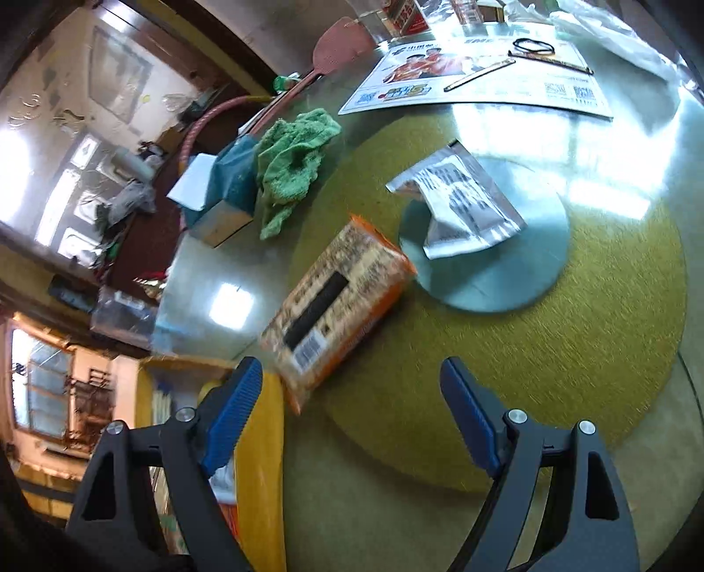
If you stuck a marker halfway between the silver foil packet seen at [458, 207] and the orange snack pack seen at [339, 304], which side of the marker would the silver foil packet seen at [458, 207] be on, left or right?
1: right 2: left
1
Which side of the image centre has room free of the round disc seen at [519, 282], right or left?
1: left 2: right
1
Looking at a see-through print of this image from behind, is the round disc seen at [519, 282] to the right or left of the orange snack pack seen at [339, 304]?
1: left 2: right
1
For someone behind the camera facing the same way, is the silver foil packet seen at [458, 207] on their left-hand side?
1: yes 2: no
2
